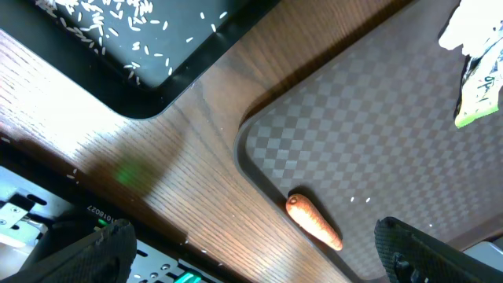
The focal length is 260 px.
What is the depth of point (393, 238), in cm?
8.2
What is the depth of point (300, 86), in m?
0.233
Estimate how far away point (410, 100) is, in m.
0.265
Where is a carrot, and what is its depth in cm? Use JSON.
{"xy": [302, 211], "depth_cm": 28.6}
